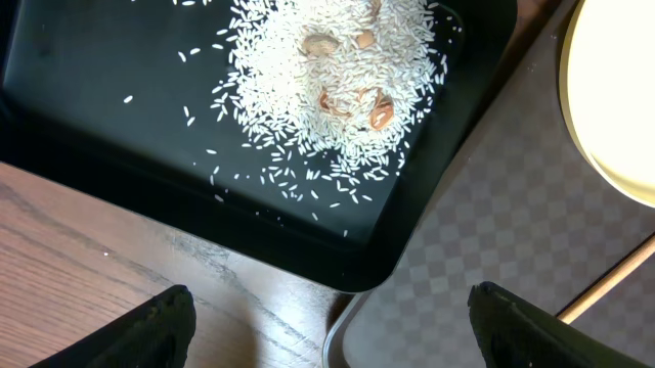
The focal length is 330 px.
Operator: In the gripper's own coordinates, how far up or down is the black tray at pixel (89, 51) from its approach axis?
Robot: Shift 5.7 centimetres up.
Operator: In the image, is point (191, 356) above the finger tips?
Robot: No.
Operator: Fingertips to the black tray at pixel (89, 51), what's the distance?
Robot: 20.8 centimetres, roughly.
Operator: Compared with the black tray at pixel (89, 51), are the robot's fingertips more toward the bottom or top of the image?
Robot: The robot's fingertips are closer to the bottom edge than the black tray at pixel (89, 51).
